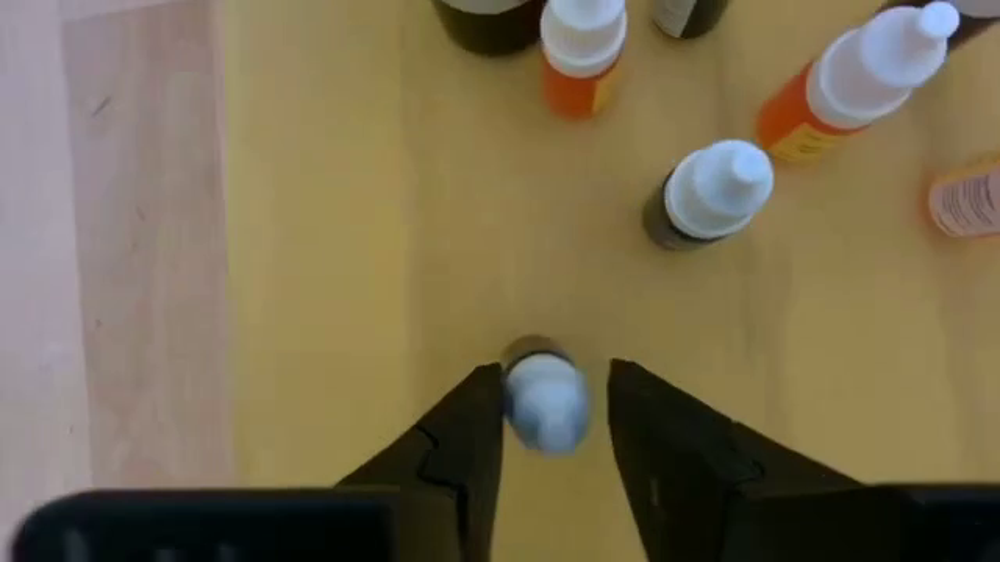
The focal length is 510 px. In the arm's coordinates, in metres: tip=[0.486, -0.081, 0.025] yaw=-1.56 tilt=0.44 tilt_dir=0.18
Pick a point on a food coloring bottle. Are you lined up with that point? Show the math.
Food coloring bottle: at (544, 400)
Spot straight below the gripper: (551, 374)
Error right in the image: about -0.001 m
Error up in the image: about -0.004 m
Image right, in the arm's axes = (cos(yaw), sin(yaw)) = (cos(-1.56), sin(-1.56)) = (0.011, -1.000)
Image up, in the arm's axes = (-sin(yaw), cos(yaw)) = (1.000, 0.011)
Move = error right * image right + error up * image up = -0.001 * (0.011, -1.000) + (-0.004) * (1.000, 0.011) = (-0.004, 0.001) m
Target = tip + move = (0.486, -0.081) + (-0.004, 0.001) = (0.482, -0.080) m
Distance to move = sqrt((-0.004)^2 + 0.001^2) = 0.004 m
Lined up (within 0.02 m)? 0.004 < 0.02, so yes
